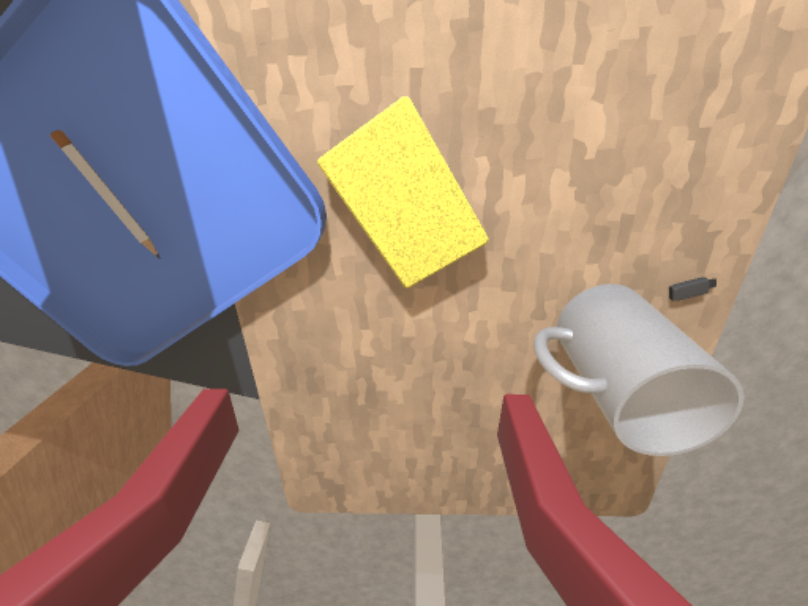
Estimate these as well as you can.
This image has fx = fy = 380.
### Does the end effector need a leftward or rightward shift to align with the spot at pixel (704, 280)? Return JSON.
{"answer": "right"}

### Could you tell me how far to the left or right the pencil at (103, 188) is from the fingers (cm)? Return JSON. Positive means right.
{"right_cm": -22.0}

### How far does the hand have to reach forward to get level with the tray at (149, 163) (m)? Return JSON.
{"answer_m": 0.224}

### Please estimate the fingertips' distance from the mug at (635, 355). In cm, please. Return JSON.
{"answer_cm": 21.5}

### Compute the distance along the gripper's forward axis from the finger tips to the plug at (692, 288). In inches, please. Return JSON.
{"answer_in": 8.4}

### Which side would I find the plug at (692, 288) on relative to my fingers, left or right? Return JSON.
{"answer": "right"}

